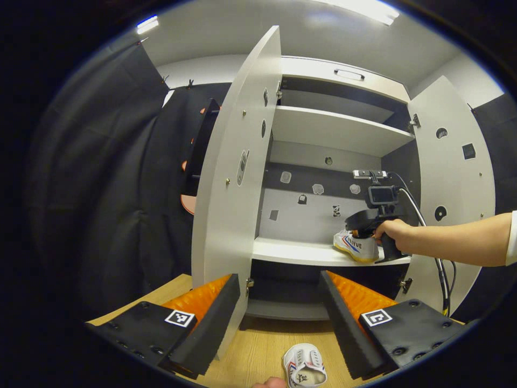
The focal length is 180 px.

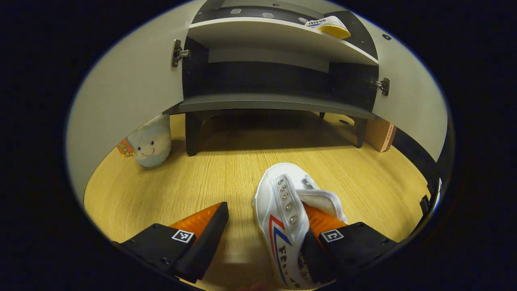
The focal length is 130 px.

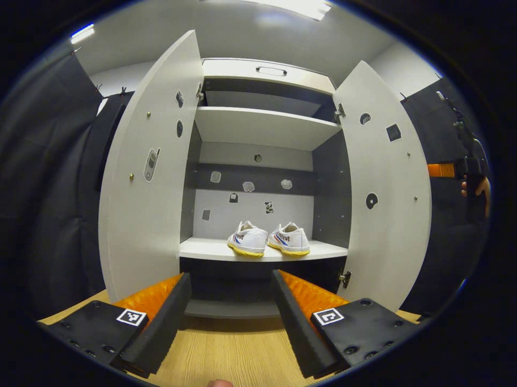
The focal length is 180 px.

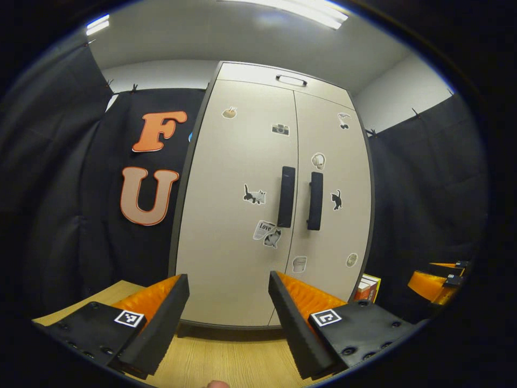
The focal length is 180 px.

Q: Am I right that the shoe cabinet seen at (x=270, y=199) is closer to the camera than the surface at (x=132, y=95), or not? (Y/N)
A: Y
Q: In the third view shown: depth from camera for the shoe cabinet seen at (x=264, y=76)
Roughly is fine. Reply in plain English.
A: The estimated depth of the shoe cabinet seen at (x=264, y=76) from the camera is 0.47 m.
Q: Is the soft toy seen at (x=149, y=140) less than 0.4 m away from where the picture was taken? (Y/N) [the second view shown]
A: Y
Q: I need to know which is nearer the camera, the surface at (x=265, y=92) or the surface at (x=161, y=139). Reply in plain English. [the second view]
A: Between the surface at (x=265, y=92) and the surface at (x=161, y=139), the one more in the foreground is the surface at (x=161, y=139).
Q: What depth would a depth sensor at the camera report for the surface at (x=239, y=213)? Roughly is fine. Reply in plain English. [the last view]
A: From the look of it, the surface at (x=239, y=213) is 0.37 m from the camera.
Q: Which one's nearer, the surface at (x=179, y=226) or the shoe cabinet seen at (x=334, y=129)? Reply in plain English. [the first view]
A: Comparing how far the surface at (x=179, y=226) and the shoe cabinet seen at (x=334, y=129) are from the camera, the nearer is the shoe cabinet seen at (x=334, y=129).
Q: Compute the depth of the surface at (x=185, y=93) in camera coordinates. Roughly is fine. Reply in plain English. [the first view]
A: Along the camera's viewing axis, the surface at (x=185, y=93) is 0.91 m out.
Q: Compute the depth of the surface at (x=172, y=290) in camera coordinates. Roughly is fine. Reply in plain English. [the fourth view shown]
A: The depth of the surface at (x=172, y=290) is 0.10 m.
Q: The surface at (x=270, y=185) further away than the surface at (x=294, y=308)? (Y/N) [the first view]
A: Y
